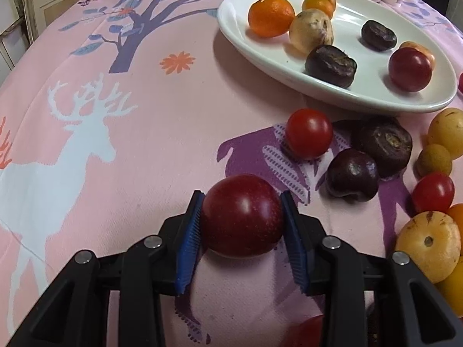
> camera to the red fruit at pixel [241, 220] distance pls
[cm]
~9.6 centimeters.
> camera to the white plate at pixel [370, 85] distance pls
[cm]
~18.0 centimeters.
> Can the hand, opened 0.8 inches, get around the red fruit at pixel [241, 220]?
No.
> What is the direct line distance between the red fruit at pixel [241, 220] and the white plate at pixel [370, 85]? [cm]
~16.1 centimeters.
